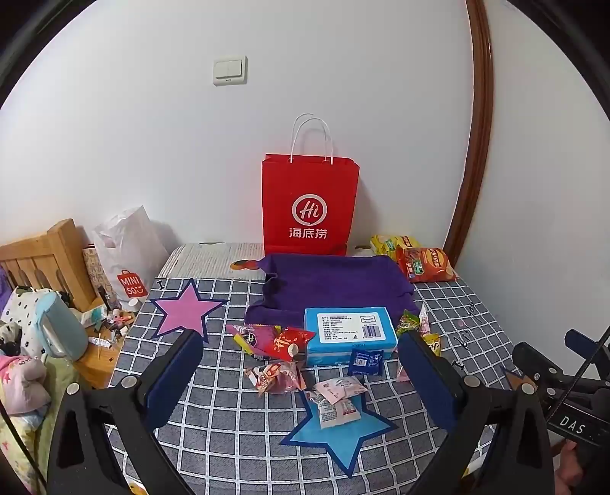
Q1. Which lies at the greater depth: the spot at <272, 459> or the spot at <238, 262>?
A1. The spot at <238, 262>

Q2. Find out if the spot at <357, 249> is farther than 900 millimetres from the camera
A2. No

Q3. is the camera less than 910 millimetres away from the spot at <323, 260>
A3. Yes

